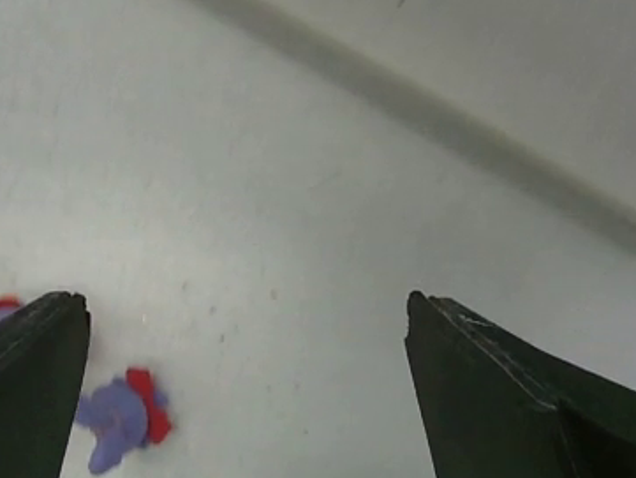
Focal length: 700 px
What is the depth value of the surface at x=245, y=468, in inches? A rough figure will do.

16 in

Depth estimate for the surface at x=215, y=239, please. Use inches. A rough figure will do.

17 in

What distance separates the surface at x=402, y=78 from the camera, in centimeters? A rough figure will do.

38 cm

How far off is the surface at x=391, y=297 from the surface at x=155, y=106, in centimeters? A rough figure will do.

19 cm

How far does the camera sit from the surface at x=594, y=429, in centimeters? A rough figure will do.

8 cm

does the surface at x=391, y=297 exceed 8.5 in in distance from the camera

Yes

